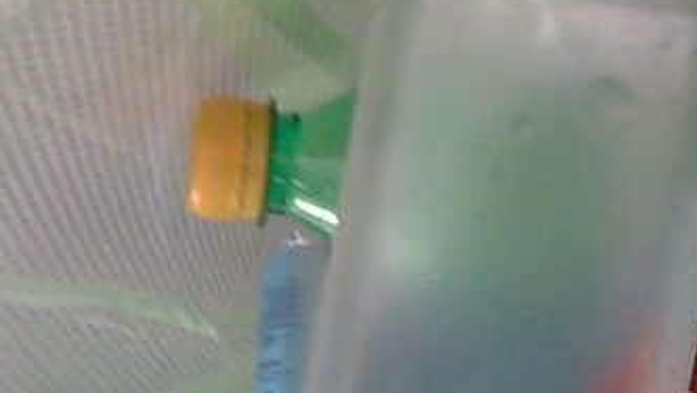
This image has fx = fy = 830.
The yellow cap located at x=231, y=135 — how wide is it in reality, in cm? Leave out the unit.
1.9

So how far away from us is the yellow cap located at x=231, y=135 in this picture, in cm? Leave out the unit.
19.9

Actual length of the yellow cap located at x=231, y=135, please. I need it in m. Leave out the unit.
0.030

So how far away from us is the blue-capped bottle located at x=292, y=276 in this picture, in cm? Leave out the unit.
24.1

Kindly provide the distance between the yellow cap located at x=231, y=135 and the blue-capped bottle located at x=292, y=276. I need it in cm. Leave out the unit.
5.8

